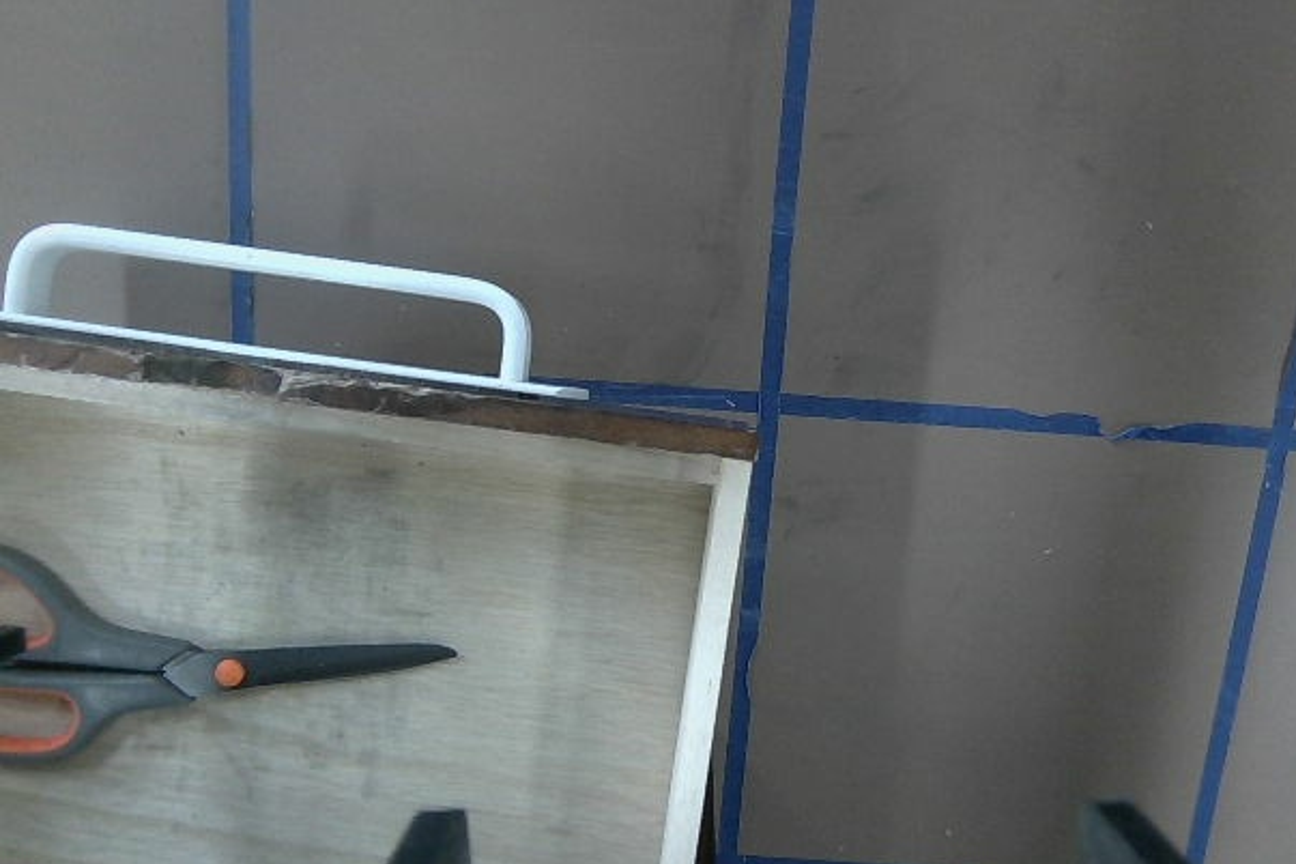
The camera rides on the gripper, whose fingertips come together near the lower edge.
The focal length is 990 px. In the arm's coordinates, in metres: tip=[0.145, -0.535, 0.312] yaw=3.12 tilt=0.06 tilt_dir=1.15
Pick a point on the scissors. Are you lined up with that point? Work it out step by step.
Scissors: at (74, 669)
Going straight down, the gripper lands at: (744, 572)
Gap right in the image ≈ -0.233 m
Gap up in the image ≈ -0.038 m
Image right, in the arm's axes = (cos(yaw), sin(yaw)) = (cos(3.12), sin(3.12)) = (-1.000, 0.022)
Image up, in the arm's axes = (-sin(yaw), cos(yaw)) = (-0.022, -1.000)
Move = gap right · image right + gap up · image up = -0.233 · (-1.000, 0.022) + (-0.038) · (-0.022, -1.000) = (0.234, 0.033) m
New position = tip + move = (0.145, -0.535) + (0.234, 0.033) = (0.379, -0.502) m
Distance to move = √(0.234² + 0.033²) = 0.236 m
Lined up (within 0.02 m)? 0.236 ≥ 0.02, so no
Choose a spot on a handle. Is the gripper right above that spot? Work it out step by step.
Handle: at (46, 246)
Going straight down, the gripper lands at: (744, 572)
Gap right in the image ≈ -0.212 m
Gap up in the image ≈ 0.105 m
Image right, in the arm's axes = (cos(yaw), sin(yaw)) = (cos(3.12), sin(3.12)) = (-1.000, 0.022)
Image up, in the arm's axes = (-sin(yaw), cos(yaw)) = (-0.022, -1.000)
Move = gap right · image right + gap up · image up = -0.212 · (-1.000, 0.022) + 0.105 · (-0.022, -1.000) = (0.210, -0.110) m
New position = tip + move = (0.145, -0.535) + (0.210, -0.110) = (0.355, -0.645) m
Distance to move = √(0.210² + (-0.110)²) = 0.237 m
Lined up (within 0.02 m)? 0.237 ≥ 0.02, so no
